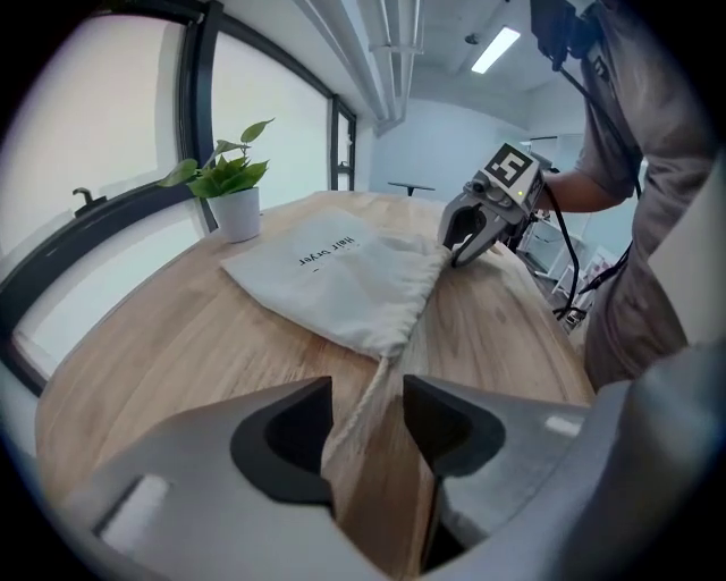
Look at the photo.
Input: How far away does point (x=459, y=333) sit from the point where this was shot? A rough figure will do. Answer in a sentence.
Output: Seen from the camera, point (x=459, y=333) lies at a depth of 147 mm.
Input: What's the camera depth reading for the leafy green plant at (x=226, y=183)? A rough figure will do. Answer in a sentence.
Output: The leafy green plant at (x=226, y=183) has a depth from the camera of 215 mm.
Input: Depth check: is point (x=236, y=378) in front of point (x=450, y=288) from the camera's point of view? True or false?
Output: true
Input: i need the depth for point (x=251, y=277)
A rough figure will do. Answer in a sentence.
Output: The camera sees point (x=251, y=277) at a depth of 185 mm.
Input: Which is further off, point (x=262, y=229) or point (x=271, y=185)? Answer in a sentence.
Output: Between point (x=262, y=229) and point (x=271, y=185), the object deeper in the scene is point (x=271, y=185).
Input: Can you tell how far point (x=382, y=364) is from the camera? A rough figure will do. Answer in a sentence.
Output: From the viewpoint of this photo, point (x=382, y=364) is 115 mm away.
